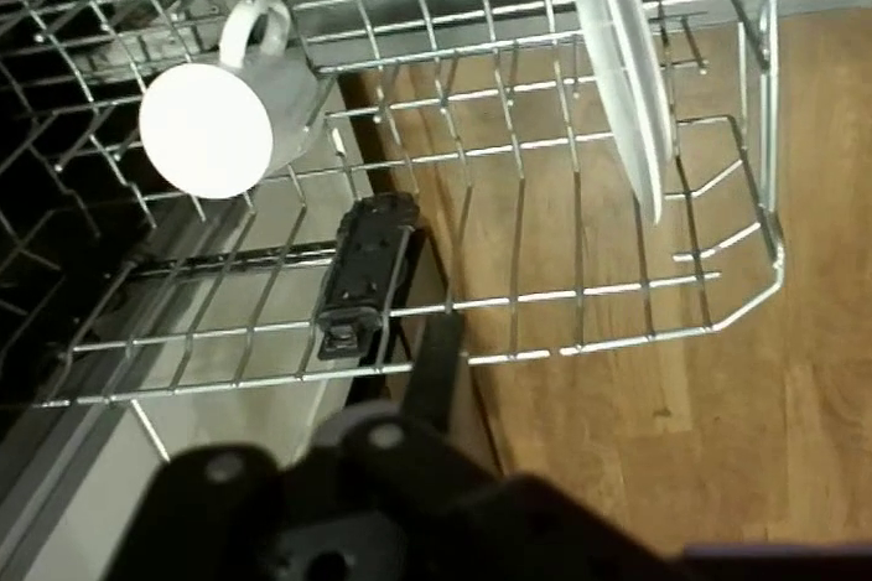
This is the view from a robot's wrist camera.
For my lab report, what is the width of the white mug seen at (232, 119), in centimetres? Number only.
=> 7.4
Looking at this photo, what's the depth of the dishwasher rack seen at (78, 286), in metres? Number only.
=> 0.657
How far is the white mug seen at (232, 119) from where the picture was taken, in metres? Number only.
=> 0.539
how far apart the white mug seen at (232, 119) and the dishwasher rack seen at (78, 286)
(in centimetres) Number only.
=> 21.8
